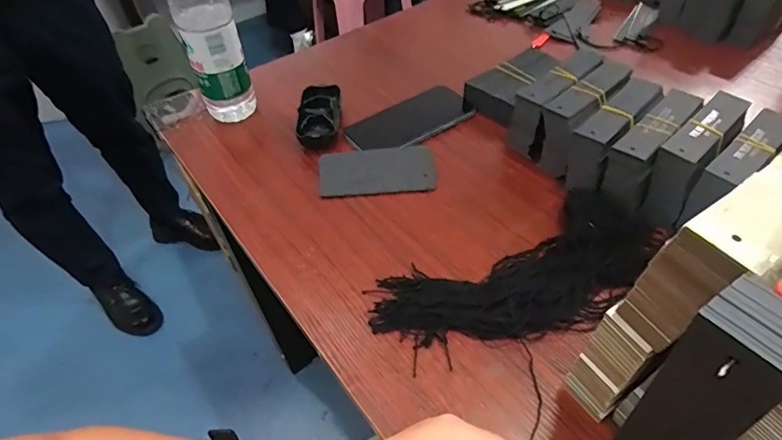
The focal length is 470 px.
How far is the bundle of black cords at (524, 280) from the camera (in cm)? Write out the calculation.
Edges: (413, 351), (669, 233)
Physical size: about 24.7 cm
Size in pixels = sqrt((669 - 413)^2 + (351 - 233)^2) = 282 px
Distance = focal length * physical size / size in pixels = 470 * 24.7 / 282 = 41.2 cm
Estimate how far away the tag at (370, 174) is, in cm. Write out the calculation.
Edges: (318, 175), (435, 167)
Physical size: about 13.0 cm
Size in pixels = sqrt((435 - 318)^2 + (175 - 167)^2) = 117 px
Distance = focal length * physical size / size in pixels = 470 * 13.0 / 117 = 52.2 cm
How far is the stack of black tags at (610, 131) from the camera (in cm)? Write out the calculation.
Edges: (644, 79), (566, 189)
Physical size: about 14.0 cm
Size in pixels = sqrt((644 - 566)^2 + (189 - 79)^2) = 135 px
Distance = focal length * physical size / size in pixels = 470 * 14.0 / 135 = 48.7 cm
